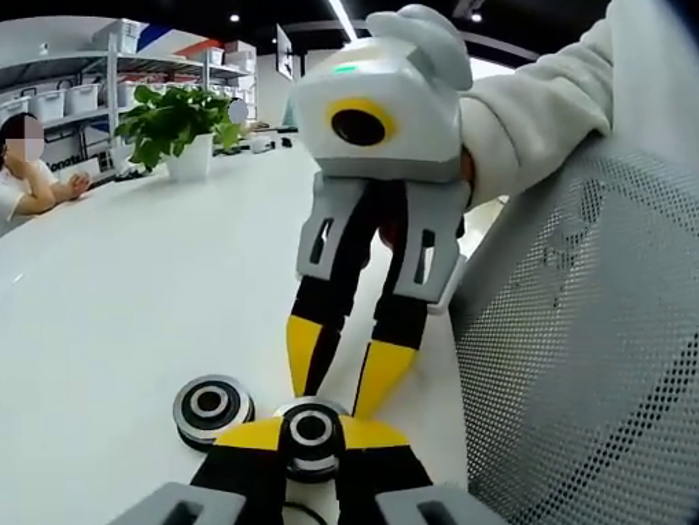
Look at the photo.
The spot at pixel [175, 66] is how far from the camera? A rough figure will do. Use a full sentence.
The spot at pixel [175, 66] is at a depth of 91 inches.
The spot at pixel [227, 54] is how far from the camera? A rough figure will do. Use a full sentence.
The spot at pixel [227, 54] is at a depth of 130 inches.
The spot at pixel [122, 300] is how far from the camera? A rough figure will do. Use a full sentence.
The spot at pixel [122, 300] is at a depth of 8 inches.
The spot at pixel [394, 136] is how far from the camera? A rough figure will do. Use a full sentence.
The spot at pixel [394, 136] is at a depth of 4 inches.
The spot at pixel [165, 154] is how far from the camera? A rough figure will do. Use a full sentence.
The spot at pixel [165, 154] is at a depth of 24 inches.
